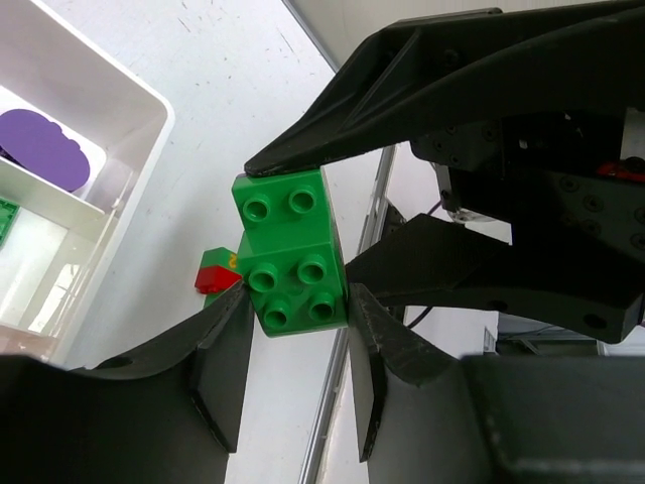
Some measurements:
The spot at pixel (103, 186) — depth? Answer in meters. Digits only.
0.315
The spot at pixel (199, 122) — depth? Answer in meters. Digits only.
0.425
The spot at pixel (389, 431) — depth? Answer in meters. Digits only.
0.056
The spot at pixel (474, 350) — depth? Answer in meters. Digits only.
0.908
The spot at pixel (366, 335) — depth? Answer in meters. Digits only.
0.092
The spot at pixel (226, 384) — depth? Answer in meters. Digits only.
0.099
